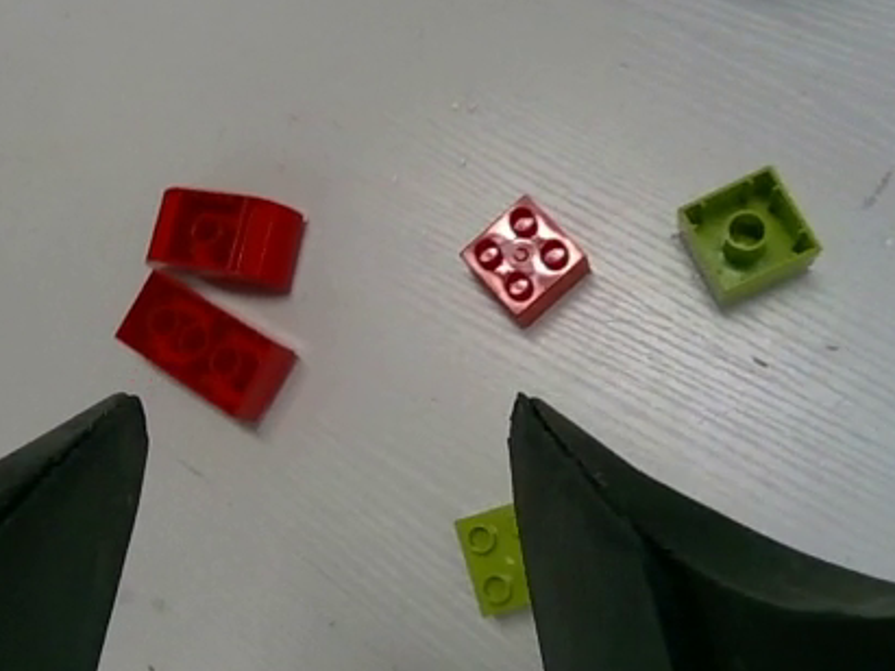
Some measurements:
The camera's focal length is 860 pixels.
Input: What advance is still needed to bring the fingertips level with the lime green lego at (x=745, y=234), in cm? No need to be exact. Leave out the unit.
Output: 12
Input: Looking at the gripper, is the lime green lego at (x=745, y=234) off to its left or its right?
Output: right
